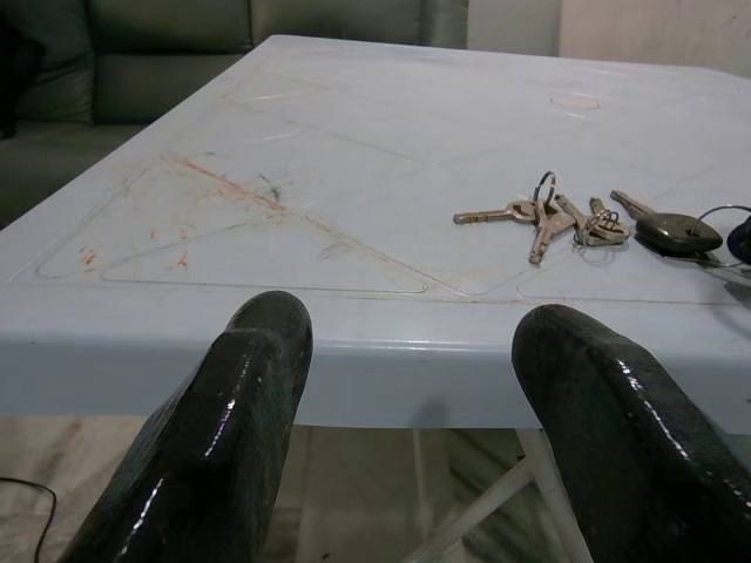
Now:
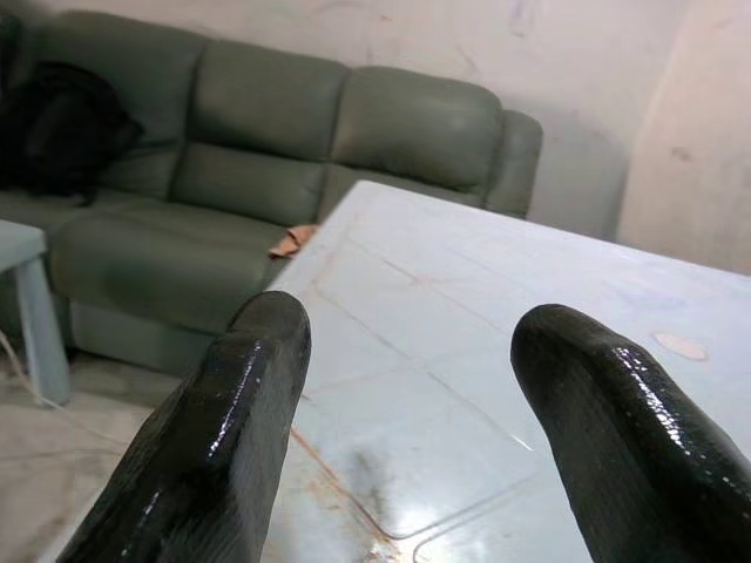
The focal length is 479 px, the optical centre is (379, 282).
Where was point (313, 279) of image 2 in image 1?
[223, 95]
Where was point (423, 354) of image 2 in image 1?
[326, 123]
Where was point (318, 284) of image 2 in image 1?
[228, 97]
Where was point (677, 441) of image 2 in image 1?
on the gripper
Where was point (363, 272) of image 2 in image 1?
[272, 88]
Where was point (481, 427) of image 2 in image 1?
[376, 153]
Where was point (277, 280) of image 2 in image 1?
[187, 99]
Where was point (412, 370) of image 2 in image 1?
[316, 132]
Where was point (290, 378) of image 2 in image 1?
on the gripper
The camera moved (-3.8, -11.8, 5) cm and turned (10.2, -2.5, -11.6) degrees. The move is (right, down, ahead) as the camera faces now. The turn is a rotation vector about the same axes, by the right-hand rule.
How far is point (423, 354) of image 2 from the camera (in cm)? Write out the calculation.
In image 1: (326, 123)
Lens distortion: small
Corrected for the turn = (326, 123) rotated by (-10.2, 2.5, 11.6) degrees = (372, 208)
Disparity in y = 208 - 354 = -146 px
Pixels from centre = 208 - 282 = -74 px
Depth = (focal length * move down - pixels from centre * move ahead) / disparity = (479 * (-11.8) - (-74) * 5) / (-146) = (-5652.2 - (-370)) / (-146) = -5282.2 / (-146) = 36.2 cm
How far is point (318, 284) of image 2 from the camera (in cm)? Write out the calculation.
In image 1: (228, 97)
Lens distortion: small
Corrected for the turn = (228, 97) rotated by (-10.2, 2.5, 11.6) degrees = (287, 168)
Disparity in y = 168 - 284 = -116 px
Pixels from centre = 168 - 282 = -114 px
Depth = (focal length * move down - pixels from centre * move ahead) / disparity = (479 * (-11.8) - (-114) * 5) / (-116) = (-5652.2 - (-570)) / (-116) = -5082.2 / (-116) = 43.8 cm
